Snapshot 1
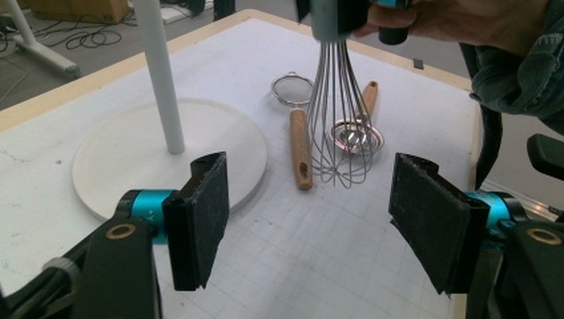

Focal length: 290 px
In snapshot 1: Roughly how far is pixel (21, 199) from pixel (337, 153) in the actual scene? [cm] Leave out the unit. 34.0
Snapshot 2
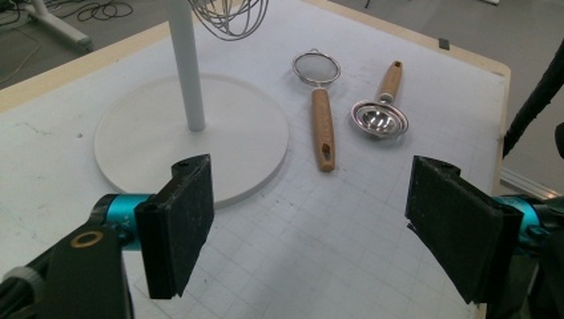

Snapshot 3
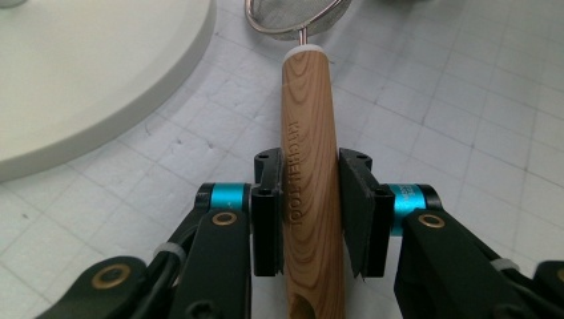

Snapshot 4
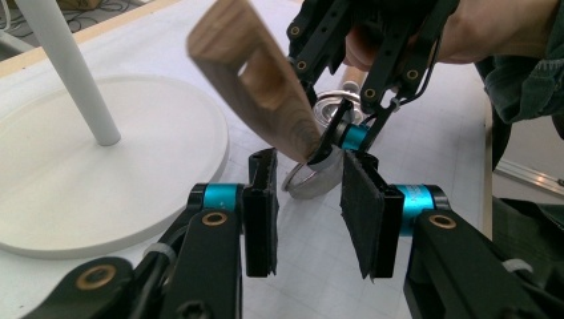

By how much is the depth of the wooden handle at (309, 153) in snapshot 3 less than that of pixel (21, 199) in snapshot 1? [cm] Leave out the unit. 18.9
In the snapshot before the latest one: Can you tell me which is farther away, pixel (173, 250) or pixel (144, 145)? pixel (144, 145)
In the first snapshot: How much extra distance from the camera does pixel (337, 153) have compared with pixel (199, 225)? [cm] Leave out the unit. 29.7
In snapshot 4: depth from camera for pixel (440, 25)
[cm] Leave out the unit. 14.6
